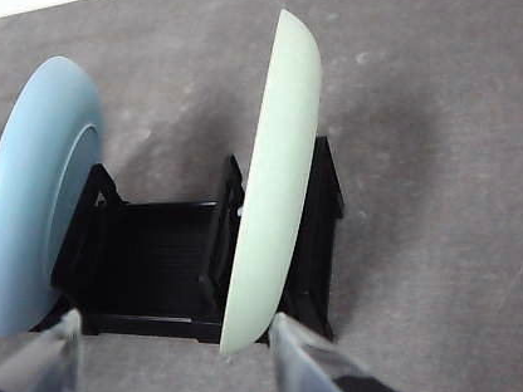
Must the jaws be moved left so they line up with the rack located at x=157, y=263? Yes
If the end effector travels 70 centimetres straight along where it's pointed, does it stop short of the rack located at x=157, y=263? No
